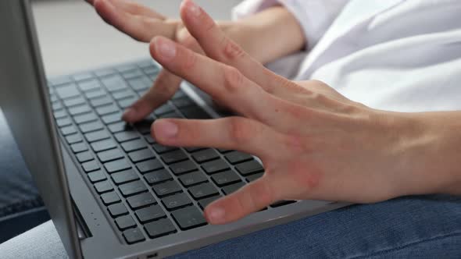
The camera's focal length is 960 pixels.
Query: What distance separates the laptop keyboard from the camera?
Result: approximately 79.9 cm
Query: Camera distance of the black key @ (188, 218)?
Result: approximately 70.1 cm
